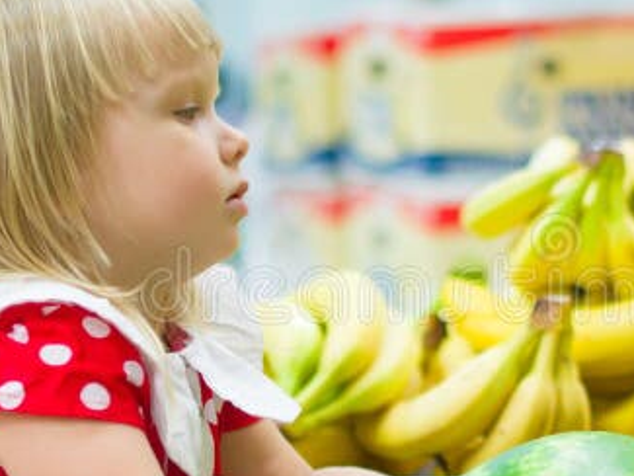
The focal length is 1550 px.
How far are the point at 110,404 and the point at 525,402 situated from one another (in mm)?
513

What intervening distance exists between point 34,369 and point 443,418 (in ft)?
1.74

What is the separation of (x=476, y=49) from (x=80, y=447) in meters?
2.73

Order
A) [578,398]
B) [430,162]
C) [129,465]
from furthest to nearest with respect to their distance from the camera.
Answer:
[430,162] → [578,398] → [129,465]

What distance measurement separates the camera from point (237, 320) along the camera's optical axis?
1413 mm

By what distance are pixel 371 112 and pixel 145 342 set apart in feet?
9.51

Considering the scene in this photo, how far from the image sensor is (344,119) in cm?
430

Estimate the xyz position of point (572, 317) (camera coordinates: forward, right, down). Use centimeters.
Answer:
(157, 26, 8)

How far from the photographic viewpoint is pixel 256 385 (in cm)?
127

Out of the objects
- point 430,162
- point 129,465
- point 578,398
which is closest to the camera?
point 129,465

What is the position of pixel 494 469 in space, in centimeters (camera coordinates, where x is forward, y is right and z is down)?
(113, 13, 17)

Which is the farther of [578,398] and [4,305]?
[578,398]

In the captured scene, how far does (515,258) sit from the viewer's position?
5.43 ft

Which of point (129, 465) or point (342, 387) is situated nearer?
point (129, 465)

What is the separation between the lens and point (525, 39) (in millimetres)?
3670

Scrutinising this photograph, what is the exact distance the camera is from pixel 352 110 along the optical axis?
416cm

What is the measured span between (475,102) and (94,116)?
2576 mm

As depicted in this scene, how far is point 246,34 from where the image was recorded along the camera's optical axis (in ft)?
30.0

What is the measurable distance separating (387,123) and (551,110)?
1.51 feet

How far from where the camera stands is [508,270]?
5.52ft

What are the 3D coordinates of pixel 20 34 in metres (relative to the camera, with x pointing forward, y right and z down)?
(1.21, -0.23, -0.16)

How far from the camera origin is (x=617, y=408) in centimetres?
161

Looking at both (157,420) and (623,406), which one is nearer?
(157,420)
